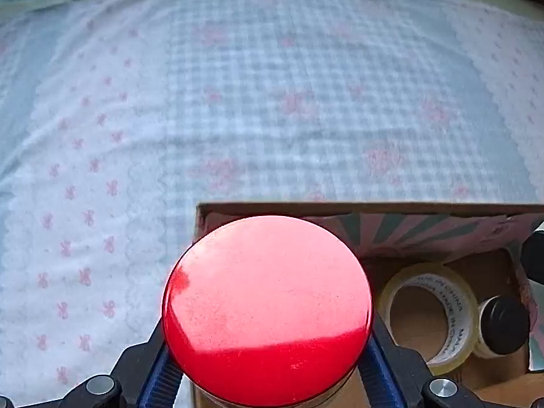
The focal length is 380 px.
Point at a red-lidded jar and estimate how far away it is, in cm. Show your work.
Location: (268, 301)
Edges: (174, 267), (357, 359)
Span in pixels = √((357 - 174)² + (359 - 267)²) = 205 px
Actual span ≈ 5.3 cm
Distance from the camera = focal length × actual span / span in pixels = 380 × 5.3 / 205 = 9.8 cm
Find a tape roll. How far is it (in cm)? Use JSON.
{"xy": [459, 304], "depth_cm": 29.6}
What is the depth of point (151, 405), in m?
0.08
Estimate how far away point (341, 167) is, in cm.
37.7
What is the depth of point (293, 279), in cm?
9.6
